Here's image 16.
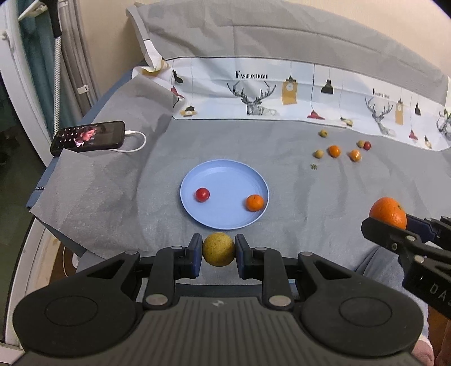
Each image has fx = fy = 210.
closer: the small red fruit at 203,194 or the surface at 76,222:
the surface at 76,222
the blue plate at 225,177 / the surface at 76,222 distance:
35.2 centimeters
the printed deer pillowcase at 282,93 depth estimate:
73.4 centimeters
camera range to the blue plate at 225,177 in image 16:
51.2 centimeters
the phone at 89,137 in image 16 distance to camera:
35.0 centimeters
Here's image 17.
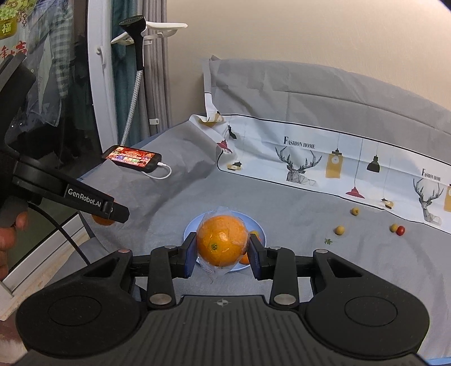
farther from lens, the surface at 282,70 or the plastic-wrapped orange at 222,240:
the surface at 282,70
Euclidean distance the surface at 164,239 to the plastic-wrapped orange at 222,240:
41.7 centimeters
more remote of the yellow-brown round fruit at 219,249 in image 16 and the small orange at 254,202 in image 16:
the small orange
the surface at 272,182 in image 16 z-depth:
51.6 centimeters
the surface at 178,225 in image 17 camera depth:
54.3 centimeters
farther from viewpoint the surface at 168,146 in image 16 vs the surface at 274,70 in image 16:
the surface at 274,70 in image 16
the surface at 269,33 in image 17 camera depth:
75.9 centimeters
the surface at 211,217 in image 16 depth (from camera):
44.4 centimeters
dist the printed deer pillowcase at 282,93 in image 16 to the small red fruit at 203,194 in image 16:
55.3 centimeters
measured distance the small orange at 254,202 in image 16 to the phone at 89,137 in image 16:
37.3 centimeters
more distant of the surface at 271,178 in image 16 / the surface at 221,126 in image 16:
the surface at 221,126 in image 16
